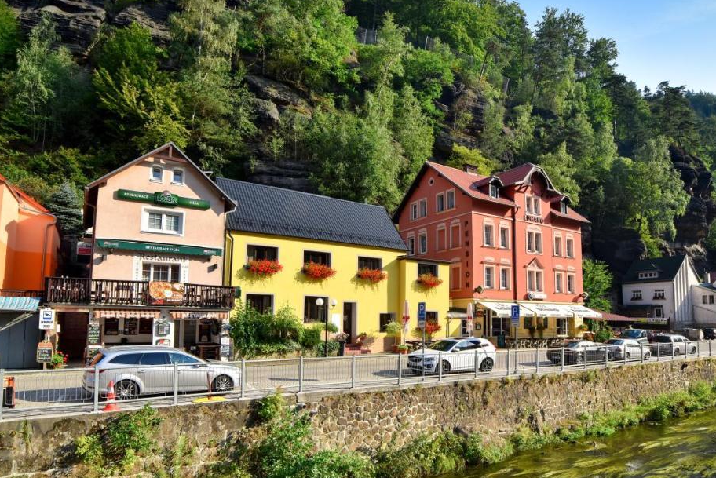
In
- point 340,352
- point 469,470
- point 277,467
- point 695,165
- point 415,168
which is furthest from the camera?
point 695,165

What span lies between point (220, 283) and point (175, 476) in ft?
51.1

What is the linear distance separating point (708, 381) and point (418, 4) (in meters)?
75.1

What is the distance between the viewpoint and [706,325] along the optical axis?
5543 centimetres

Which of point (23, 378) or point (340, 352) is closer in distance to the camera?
point (23, 378)

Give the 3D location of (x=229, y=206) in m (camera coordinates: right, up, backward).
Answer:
(-7.05, 1.71, -25.93)

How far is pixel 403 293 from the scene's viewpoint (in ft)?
101

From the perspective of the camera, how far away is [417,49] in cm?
7072

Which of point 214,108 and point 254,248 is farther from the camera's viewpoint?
point 214,108

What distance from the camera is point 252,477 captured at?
34.4 ft

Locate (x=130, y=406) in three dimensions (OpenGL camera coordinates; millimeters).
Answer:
(-5012, -3721, -10069)

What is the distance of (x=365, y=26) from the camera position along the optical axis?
82.1m

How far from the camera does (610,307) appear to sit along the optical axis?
5173 cm

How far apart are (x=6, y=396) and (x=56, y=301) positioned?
11953 millimetres

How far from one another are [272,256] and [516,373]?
15505mm

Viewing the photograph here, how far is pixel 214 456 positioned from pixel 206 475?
417mm

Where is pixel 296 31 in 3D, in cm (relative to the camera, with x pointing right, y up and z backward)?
(-666, 2245, -5264)

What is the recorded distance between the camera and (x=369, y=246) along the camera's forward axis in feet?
99.5

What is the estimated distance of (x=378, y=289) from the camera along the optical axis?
30010mm

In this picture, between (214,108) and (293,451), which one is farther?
(214,108)

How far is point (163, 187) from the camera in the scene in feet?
81.6

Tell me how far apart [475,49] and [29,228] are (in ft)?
243

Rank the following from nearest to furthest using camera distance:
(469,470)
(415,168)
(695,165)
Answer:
(469,470) → (415,168) → (695,165)
